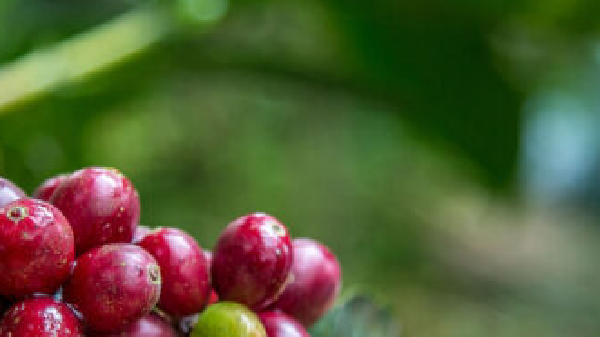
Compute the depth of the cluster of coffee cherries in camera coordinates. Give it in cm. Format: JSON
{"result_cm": 18.4}
